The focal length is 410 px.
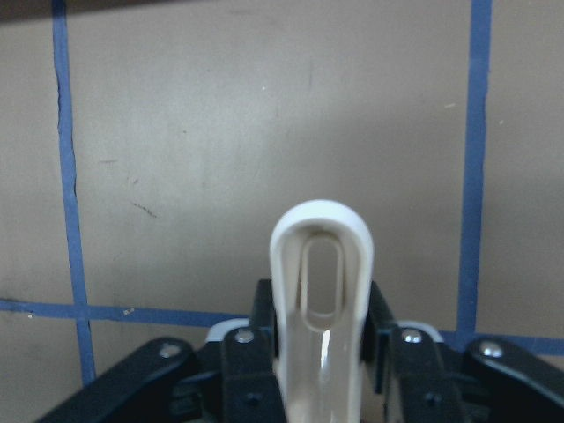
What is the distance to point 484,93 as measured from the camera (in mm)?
209

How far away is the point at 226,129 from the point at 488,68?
0.472 feet

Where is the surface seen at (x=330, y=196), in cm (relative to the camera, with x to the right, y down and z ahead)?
(2.5, -0.8, 22.9)

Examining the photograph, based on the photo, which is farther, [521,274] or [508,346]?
[521,274]

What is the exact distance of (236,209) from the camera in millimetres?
241

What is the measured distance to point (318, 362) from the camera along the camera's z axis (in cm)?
15.0

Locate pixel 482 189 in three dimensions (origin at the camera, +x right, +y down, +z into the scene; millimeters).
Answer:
(103, -11, 213)

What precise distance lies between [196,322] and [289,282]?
5.30 inches

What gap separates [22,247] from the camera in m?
0.274

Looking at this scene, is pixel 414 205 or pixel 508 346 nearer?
pixel 508 346

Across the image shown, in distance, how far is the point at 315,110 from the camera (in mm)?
227

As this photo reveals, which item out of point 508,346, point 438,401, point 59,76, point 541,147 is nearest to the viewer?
point 438,401

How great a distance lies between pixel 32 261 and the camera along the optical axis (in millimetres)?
273

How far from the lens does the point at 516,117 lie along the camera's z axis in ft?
0.678

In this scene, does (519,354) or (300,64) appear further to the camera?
(300,64)

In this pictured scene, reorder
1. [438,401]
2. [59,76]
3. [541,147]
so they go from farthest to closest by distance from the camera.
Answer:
[59,76] → [541,147] → [438,401]

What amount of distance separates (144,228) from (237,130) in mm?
85

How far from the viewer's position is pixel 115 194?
25.6 centimetres

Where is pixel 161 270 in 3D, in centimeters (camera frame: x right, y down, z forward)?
(-7.7, 3.8, 25.4)

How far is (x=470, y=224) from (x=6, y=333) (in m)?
0.310

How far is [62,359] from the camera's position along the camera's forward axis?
275 millimetres

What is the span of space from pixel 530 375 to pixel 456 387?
23 mm

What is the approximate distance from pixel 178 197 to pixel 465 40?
18.1 cm
